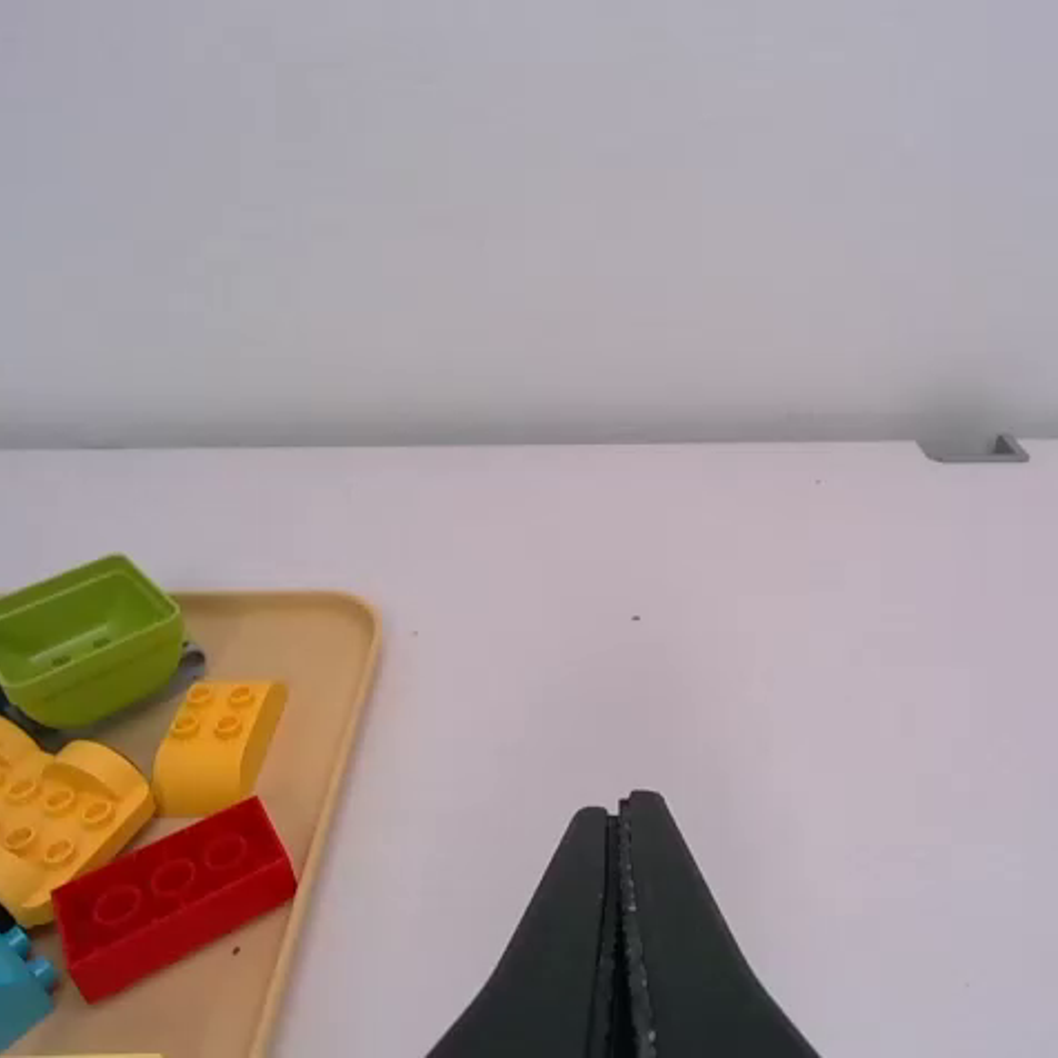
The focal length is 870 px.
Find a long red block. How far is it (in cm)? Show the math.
Pixel: (174, 892)
Edges: (145, 847), (197, 950)
Apparent size = sqrt((197 - 145)**2 + (950 - 847)**2) = 115 px
Physical size ~ 3.7 cm
Depth = focal length * physical size / apparent size = 870 * 3.7 / 115 = 28.0 cm
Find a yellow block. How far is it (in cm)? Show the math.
Pixel: (210, 752)
Edges: (167, 729), (261, 764)
Apparent size = sqrt((261 - 167)**2 + (764 - 729)**2) = 100 px
Physical size ~ 3.7 cm
Depth = focal length * physical size / apparent size = 870 * 3.7 / 100 = 32.2 cm
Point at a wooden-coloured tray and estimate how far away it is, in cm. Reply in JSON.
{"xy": [321, 681], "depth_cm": 37.9}
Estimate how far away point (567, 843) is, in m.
0.080
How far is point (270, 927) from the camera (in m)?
0.281
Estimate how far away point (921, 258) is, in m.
0.539
